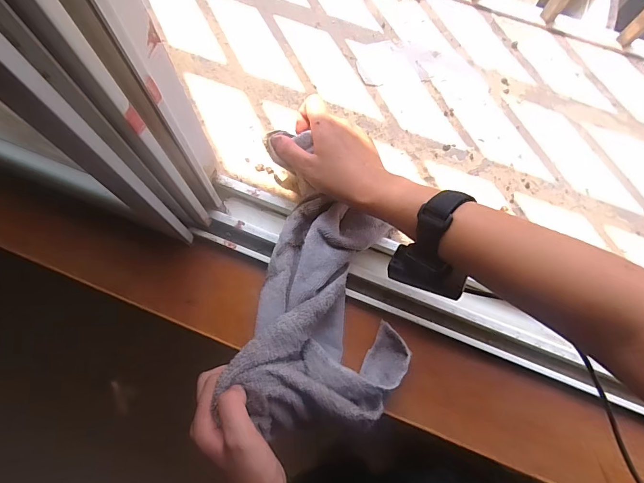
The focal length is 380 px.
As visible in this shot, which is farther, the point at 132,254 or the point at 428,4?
the point at 428,4

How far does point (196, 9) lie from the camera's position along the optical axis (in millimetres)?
589

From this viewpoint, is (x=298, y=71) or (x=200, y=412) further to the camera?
(x=298, y=71)

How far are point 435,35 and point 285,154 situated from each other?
1.271 ft

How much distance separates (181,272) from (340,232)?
19.2 centimetres

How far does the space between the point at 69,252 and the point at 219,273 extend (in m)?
0.18

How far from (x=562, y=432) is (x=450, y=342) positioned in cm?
13.8

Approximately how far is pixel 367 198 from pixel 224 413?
0.734ft

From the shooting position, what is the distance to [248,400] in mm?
330

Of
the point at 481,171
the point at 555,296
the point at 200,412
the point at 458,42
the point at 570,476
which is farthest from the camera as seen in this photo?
the point at 458,42

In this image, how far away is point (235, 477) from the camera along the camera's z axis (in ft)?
1.02

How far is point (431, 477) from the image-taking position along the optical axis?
1.329 feet

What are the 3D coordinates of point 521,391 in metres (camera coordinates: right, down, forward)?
(0.211, 0.159, 0.403)

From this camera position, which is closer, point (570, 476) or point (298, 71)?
point (570, 476)

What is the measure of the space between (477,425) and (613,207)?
1.180 feet

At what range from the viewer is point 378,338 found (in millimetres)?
413

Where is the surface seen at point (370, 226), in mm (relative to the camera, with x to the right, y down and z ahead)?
(53, -16, 421)

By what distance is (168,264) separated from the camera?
43.6 cm

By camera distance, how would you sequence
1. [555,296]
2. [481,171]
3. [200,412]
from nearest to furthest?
[555,296], [200,412], [481,171]

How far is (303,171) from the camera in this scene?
15.11 inches

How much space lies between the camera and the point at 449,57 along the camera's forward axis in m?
0.59

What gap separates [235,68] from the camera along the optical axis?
0.56m

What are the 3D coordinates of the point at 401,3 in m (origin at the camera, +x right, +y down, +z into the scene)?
(0.130, -0.392, 0.621)
